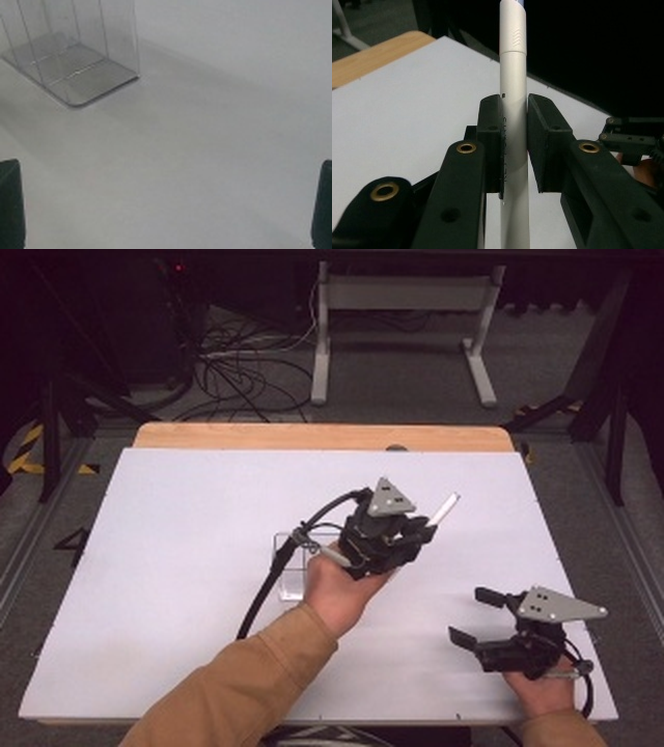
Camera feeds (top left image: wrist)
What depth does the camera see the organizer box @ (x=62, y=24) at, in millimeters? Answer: 210 mm
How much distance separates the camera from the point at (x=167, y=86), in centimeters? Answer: 26.2 cm
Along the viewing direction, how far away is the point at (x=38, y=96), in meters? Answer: 0.259 m
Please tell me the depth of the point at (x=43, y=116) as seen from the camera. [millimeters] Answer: 237 mm
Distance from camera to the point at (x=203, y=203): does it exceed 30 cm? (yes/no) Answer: no
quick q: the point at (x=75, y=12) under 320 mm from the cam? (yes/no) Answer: yes
